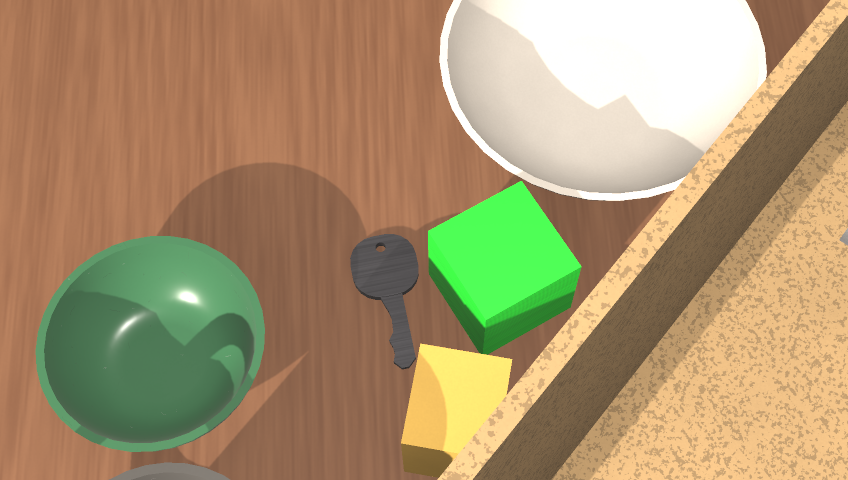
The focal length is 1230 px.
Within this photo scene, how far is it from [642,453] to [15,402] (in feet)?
0.76

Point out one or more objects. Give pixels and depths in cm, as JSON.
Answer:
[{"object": "block", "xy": [449, 405], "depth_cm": 41.4}, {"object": "bowl", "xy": [150, 344], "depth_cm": 46.1}]

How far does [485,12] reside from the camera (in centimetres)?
50.5

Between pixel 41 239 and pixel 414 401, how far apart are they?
0.17 m

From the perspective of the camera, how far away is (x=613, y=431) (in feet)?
1.46

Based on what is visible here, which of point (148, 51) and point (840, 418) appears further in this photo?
point (148, 51)

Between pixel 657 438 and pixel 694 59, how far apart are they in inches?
6.28

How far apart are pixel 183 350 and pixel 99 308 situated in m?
0.04

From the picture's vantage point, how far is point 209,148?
50.0 centimetres

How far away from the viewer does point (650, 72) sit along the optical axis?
19.98 inches

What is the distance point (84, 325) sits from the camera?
1.490 feet

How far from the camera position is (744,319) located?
463mm

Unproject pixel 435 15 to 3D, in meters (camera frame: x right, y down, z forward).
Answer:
(0.005, -0.096, 0.525)

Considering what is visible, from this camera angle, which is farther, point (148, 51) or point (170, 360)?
point (148, 51)

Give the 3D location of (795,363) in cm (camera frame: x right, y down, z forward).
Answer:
(13.7, 4.6, 45.6)

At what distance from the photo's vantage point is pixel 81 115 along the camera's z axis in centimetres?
50.7

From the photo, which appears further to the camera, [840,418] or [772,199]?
[772,199]

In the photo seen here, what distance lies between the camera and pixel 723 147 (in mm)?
304
